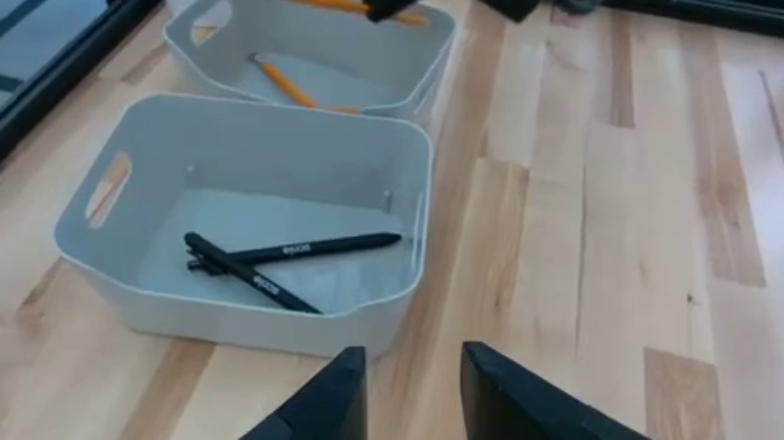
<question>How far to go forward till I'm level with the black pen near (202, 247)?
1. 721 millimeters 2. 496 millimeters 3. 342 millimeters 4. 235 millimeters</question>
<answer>4</answer>
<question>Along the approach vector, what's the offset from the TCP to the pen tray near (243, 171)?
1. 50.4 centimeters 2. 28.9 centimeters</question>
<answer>2</answer>
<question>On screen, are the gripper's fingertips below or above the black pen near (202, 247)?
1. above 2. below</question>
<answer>2</answer>
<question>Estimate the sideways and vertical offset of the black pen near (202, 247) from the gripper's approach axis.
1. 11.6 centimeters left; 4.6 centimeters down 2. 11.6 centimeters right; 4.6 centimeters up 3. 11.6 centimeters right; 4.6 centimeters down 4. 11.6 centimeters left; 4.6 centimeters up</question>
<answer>1</answer>
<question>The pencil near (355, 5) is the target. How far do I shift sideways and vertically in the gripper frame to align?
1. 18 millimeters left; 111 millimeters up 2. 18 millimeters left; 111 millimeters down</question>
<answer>1</answer>
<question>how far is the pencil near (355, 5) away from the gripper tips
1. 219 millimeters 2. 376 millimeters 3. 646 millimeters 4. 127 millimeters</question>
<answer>2</answer>
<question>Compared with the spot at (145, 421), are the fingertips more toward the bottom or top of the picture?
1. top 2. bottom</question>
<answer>1</answer>
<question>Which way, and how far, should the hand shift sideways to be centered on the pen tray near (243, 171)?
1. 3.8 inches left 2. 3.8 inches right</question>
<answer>1</answer>
